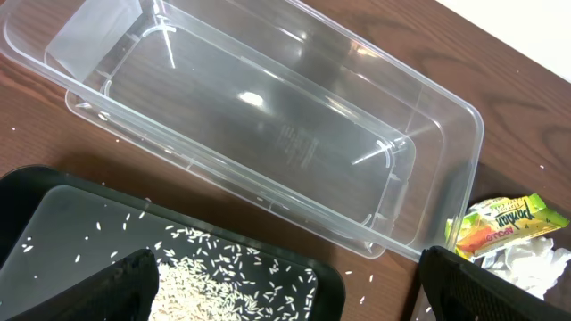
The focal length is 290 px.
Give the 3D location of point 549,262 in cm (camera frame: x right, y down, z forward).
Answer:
(27.8, 10.8, 30.5)

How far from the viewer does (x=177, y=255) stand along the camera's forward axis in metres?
0.248

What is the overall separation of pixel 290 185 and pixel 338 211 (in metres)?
0.055

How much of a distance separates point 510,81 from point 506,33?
66mm

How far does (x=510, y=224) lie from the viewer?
0.319m

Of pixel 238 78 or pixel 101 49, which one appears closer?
pixel 101 49

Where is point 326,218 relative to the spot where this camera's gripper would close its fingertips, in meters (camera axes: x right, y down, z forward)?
(0.027, 0.004, 0.095)

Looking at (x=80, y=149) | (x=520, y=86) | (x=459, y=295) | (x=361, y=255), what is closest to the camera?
(x=459, y=295)

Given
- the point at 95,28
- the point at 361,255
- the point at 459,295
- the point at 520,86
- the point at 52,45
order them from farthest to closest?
1. the point at 520,86
2. the point at 361,255
3. the point at 95,28
4. the point at 52,45
5. the point at 459,295

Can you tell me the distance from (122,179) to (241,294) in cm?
14.5

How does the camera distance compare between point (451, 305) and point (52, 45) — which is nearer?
point (451, 305)

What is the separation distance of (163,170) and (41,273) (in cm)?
11.8

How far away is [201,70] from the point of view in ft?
0.944

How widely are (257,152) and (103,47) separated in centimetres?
16.2

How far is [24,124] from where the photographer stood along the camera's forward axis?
0.245 m

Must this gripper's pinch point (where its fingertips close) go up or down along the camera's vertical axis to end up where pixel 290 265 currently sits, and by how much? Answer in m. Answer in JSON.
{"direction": "down", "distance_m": 0.063}

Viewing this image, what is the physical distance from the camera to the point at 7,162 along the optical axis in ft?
0.776

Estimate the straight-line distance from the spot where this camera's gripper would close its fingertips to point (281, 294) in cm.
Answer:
18.7

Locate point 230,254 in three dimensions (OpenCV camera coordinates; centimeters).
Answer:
(-5.1, 8.3, 25.8)

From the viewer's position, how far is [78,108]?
0.838ft

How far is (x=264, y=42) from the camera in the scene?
0.304m

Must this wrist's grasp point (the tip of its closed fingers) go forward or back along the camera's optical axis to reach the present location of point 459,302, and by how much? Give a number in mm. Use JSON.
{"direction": "back", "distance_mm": 18}

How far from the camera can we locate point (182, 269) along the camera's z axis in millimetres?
246

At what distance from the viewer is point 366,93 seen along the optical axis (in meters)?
0.285

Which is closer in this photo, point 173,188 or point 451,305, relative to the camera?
point 451,305

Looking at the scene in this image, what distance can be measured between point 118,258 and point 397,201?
0.268 meters

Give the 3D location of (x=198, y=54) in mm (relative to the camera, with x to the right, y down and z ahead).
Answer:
(-90, -108, 291)
